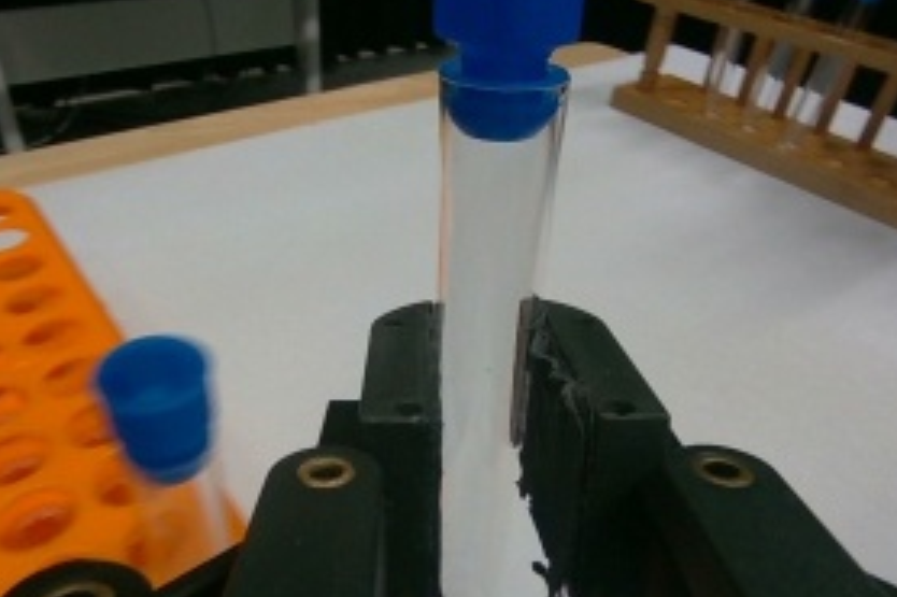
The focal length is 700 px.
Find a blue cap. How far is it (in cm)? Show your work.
Position in the image: (153, 372)
Endpoints: (153, 337), (153, 479)
Apparent span = 479 - 337 = 142 px
Physical span ≈ 2.1 cm
Distance = focal length · physical span / apparent span = 700 · 2.1 / 142 = 10.4 cm
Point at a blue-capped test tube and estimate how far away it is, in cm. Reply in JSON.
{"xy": [524, 17], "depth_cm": 6.4}
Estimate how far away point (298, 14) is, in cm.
178.3
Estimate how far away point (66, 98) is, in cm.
199.2
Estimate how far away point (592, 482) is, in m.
0.075
